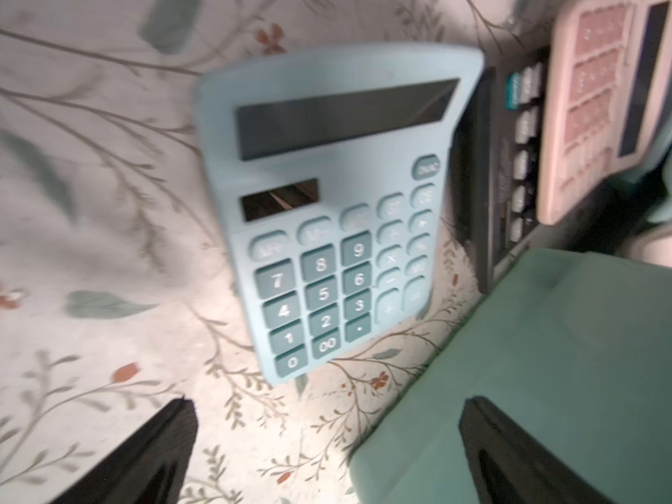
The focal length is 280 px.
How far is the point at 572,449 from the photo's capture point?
0.499 feet

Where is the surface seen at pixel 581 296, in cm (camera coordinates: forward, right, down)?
(20.5, 17.0, 2.9)

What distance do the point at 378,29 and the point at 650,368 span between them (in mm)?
217

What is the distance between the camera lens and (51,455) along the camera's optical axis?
11.9cm

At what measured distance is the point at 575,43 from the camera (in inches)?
6.28

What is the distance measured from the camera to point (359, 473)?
207 mm

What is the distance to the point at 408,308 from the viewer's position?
184mm

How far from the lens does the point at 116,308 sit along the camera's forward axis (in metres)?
0.12

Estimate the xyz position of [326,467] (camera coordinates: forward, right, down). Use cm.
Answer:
(21.5, -0.8, 15.4)

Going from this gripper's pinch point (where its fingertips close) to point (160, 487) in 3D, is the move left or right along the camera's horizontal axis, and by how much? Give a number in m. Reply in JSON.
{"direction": "left", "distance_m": 0.046}

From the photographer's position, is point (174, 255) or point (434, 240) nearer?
point (174, 255)

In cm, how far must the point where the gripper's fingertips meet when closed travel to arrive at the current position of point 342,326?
6.5

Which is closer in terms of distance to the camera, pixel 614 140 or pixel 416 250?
pixel 416 250

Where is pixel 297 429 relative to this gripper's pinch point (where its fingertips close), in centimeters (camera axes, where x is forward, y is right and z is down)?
(9.4, -2.2, 6.1)

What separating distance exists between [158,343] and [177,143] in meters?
0.09

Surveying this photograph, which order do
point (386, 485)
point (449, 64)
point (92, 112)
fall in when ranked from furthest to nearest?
1. point (386, 485)
2. point (449, 64)
3. point (92, 112)

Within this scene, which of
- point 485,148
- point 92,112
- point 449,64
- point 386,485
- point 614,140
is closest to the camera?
point 92,112

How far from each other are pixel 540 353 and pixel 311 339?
0.513 ft

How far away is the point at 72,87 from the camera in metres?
0.09

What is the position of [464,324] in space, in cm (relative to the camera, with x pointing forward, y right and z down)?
(25.0, 11.0, 5.9)

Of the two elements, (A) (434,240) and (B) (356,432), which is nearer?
(A) (434,240)

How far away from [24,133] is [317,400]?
18.8 cm

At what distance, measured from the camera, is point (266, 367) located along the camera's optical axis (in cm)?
14.7

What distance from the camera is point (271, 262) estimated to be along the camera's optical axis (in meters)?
0.12

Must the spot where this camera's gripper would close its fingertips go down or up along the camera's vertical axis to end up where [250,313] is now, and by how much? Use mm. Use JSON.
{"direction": "up", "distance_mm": 23}

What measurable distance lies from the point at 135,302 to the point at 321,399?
0.421ft

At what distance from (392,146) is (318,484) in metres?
0.23
